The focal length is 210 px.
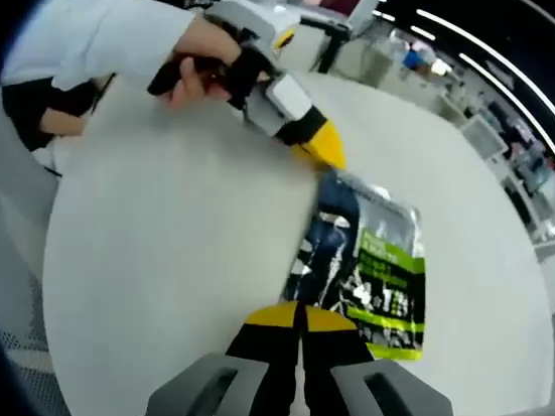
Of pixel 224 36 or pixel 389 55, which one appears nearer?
pixel 224 36

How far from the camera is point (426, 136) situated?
1.237 feet

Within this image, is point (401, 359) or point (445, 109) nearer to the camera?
point (401, 359)

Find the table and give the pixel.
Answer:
(165, 258)

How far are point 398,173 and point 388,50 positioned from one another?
3.298 meters

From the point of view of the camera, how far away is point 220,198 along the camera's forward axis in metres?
0.150

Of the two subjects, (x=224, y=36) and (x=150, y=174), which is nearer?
(x=224, y=36)

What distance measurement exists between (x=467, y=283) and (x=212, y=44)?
34.3 cm

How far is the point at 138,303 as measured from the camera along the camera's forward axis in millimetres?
95

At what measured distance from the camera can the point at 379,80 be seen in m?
2.543

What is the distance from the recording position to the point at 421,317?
0.413 feet

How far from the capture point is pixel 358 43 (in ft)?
8.302

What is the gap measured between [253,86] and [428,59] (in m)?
3.990

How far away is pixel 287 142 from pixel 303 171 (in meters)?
0.032

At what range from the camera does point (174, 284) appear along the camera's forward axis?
0.355 feet

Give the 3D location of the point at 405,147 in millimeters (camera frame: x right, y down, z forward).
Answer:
(206, -100, 292)

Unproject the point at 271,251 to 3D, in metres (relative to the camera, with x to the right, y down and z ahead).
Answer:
(-0.004, 0.028, 0.137)

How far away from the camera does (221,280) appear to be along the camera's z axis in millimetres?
118
